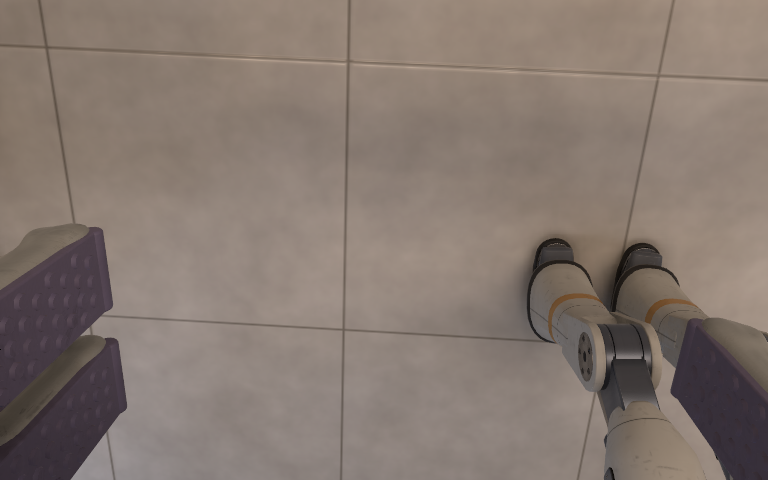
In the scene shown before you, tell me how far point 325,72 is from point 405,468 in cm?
91.1

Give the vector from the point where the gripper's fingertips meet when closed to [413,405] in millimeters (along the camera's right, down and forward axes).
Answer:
(64, 348, 1226)

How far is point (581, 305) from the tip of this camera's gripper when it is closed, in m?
0.913

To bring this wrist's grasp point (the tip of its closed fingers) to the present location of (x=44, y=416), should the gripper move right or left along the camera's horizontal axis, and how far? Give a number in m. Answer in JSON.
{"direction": "left", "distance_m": 0.063}

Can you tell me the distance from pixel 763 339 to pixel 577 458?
4.623 ft

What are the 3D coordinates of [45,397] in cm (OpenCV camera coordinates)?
(-6.3, 2.9, 11.3)

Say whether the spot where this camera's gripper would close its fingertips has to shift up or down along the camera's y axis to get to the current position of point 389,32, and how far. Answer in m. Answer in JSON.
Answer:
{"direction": "up", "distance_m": 0.386}

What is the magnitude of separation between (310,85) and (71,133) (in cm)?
47.3

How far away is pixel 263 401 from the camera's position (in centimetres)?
137.2

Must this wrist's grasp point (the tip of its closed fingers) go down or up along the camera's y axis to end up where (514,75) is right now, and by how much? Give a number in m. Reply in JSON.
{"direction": "up", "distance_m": 0.315}

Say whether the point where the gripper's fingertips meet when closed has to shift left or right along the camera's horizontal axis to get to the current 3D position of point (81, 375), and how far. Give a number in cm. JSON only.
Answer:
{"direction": "left", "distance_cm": 6.2}

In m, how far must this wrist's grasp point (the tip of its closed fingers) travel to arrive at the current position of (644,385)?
0.738

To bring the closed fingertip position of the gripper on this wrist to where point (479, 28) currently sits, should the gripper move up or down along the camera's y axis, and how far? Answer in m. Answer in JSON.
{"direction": "up", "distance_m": 0.390}

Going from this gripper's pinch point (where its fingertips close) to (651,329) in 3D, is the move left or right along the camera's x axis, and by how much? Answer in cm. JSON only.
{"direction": "right", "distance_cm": 35.7}

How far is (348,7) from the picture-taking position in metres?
1.059

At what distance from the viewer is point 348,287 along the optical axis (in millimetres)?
1257

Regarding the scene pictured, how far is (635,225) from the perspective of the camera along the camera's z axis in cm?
118.0

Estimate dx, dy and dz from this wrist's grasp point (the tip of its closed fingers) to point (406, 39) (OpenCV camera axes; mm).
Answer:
(38, -375, 943)

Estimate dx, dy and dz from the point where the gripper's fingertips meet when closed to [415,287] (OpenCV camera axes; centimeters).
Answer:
(6.3, 7.7, 111.9)

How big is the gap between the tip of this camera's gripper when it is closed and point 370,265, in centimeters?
110.6
